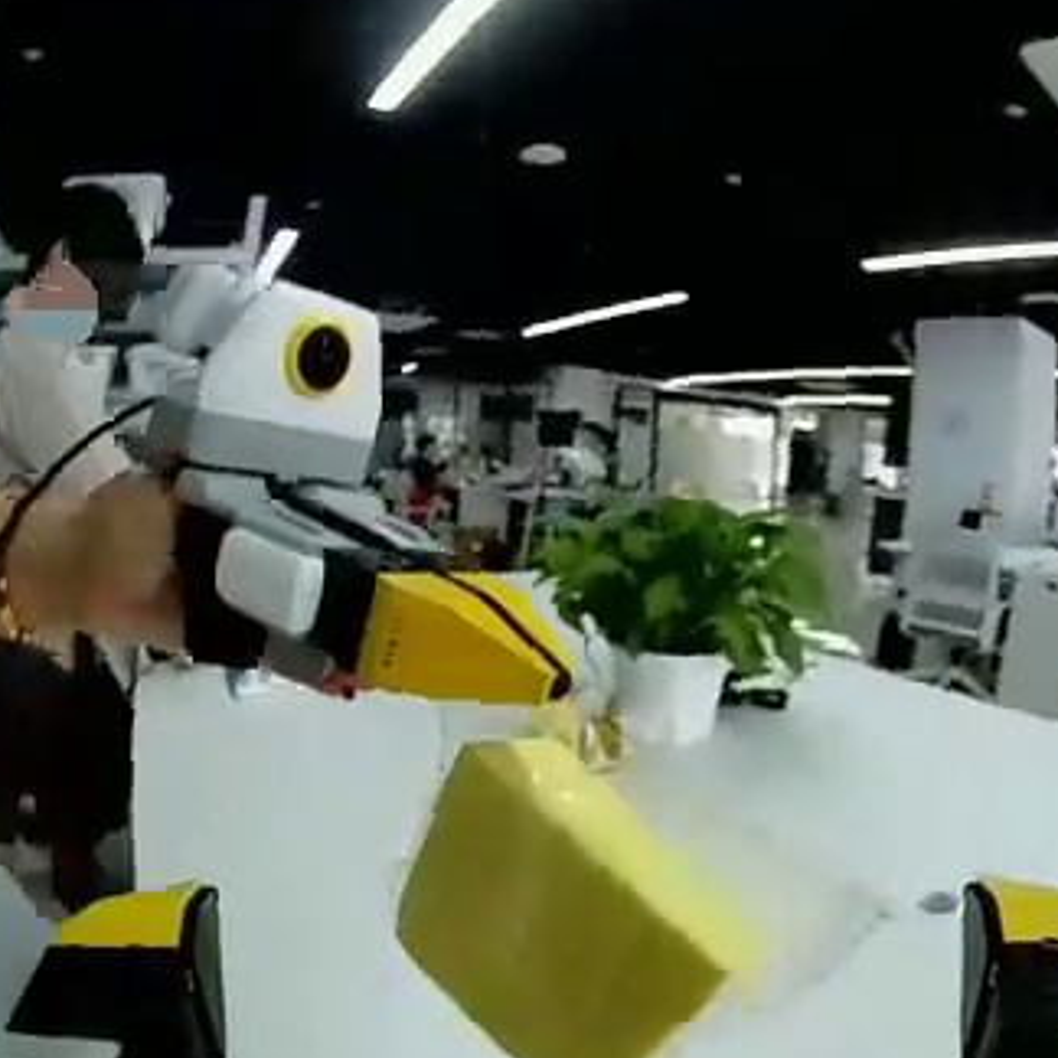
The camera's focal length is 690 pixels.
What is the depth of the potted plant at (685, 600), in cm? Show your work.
Real size ≈ 28.8 cm
Edge pixels: (610, 642), (807, 533)
Size in pixels = sqrt((807 - 610)^2 + (642 - 533)^2) = 225 px
Distance = focal length * real size / size in pixels = 690 * 28.8 / 225 = 88.3 cm
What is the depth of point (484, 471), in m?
6.00
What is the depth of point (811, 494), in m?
5.49
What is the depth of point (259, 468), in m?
0.21
